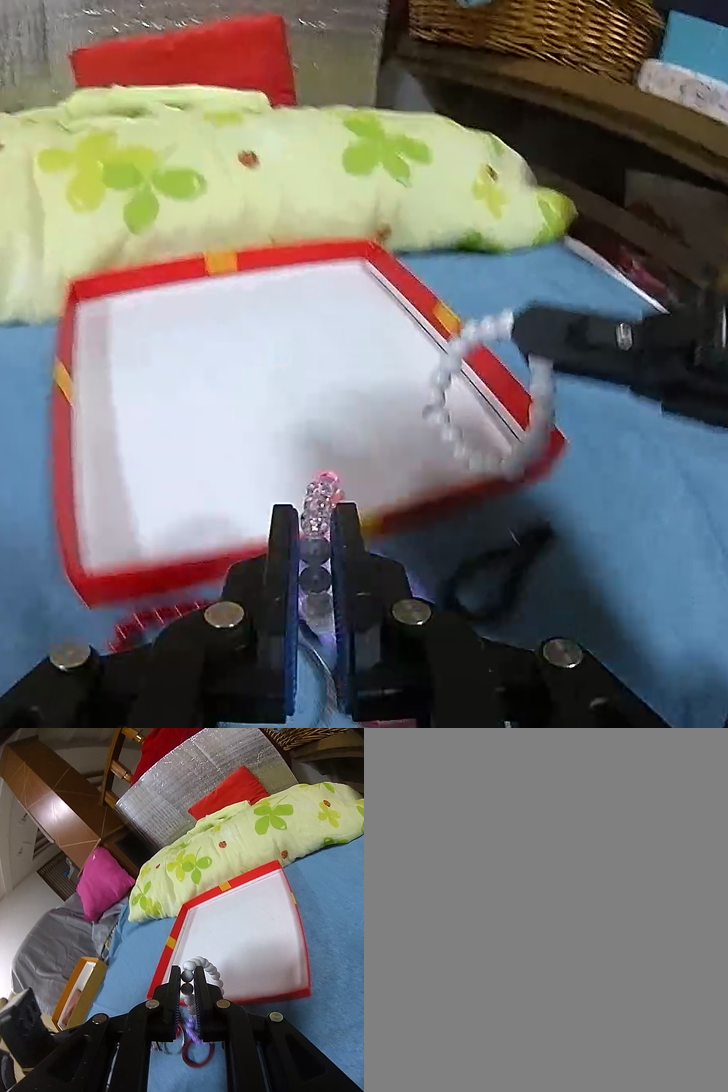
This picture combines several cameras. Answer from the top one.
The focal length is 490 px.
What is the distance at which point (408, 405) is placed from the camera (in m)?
0.311

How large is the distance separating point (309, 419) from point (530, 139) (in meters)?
1.025

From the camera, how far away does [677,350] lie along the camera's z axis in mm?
118

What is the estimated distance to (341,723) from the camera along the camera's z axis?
0.160 meters

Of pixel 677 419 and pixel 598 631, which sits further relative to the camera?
pixel 677 419

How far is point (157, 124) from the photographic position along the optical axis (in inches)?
15.63

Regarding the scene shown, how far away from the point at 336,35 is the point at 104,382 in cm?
89.9

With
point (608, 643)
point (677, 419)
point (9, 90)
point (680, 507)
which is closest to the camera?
point (608, 643)

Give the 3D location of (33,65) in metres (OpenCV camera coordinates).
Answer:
(-0.600, -0.589, 0.651)

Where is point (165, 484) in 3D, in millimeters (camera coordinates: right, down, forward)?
(-102, 62, 234)

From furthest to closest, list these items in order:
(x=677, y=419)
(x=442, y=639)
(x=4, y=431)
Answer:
(x=677, y=419) > (x=4, y=431) > (x=442, y=639)

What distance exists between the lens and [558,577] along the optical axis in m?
0.226

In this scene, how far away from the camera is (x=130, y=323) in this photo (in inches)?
13.42

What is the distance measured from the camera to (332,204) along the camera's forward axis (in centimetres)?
42.5

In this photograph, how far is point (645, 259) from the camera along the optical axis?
2.714ft

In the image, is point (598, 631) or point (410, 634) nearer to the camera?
point (410, 634)

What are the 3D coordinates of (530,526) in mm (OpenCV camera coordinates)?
(94, 88, 251)

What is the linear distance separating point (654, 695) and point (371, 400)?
244mm

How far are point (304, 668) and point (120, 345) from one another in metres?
0.249

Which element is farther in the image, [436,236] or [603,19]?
[603,19]

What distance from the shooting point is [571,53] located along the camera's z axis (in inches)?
24.19

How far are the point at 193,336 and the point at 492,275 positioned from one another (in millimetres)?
313

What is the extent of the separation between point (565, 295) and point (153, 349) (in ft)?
1.336
